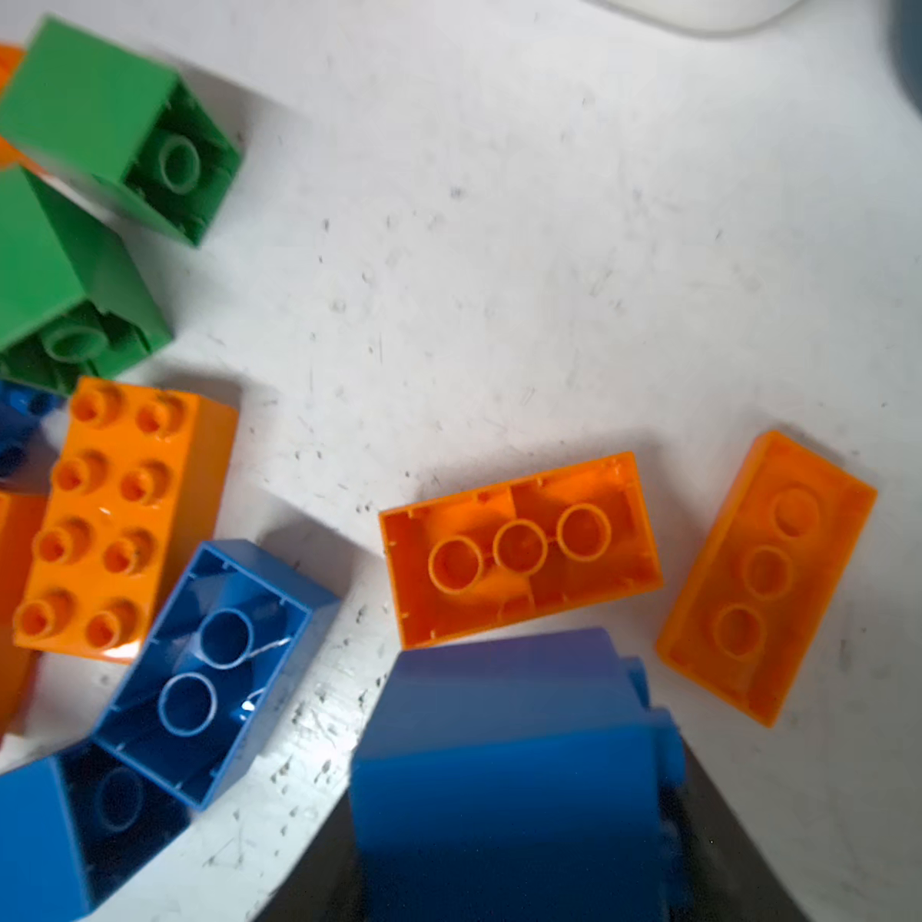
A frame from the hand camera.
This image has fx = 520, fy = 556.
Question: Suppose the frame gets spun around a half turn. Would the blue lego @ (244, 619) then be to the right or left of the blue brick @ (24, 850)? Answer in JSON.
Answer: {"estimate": "left"}

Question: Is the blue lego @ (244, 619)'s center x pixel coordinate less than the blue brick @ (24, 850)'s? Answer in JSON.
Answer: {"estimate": "no"}

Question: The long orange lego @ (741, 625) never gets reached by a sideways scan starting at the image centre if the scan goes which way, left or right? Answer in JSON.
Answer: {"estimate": "left"}

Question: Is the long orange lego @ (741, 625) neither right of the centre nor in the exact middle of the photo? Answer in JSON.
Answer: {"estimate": "no"}

